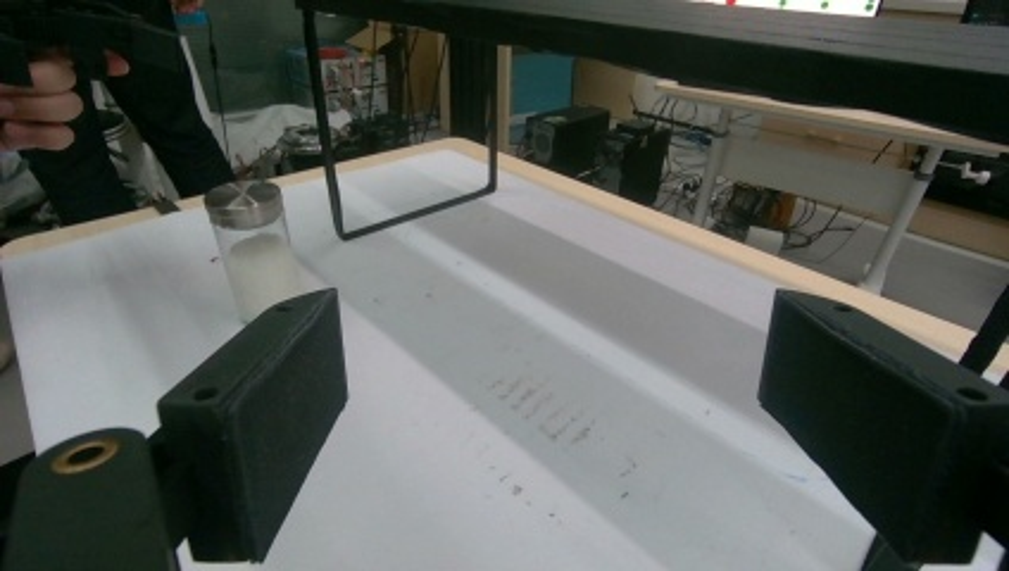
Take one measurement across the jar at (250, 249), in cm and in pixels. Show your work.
True span ≈ 4.2 cm
Edges: (220, 258), (288, 239)
Apparent span = sqrt((288 - 220)^2 + (258 - 239)^2) = 71 px
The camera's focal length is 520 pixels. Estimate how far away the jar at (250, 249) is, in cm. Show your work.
Distance = focal length * true span / apparent span = 520 * 4.2 / 71 = 30.8 cm
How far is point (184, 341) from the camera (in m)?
0.336
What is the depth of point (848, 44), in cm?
17.1
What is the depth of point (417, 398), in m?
0.302
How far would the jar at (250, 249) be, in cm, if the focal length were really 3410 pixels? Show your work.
Distance = focal length * true span / apparent span = 3410 * 4.2 / 71 = 201.7 cm
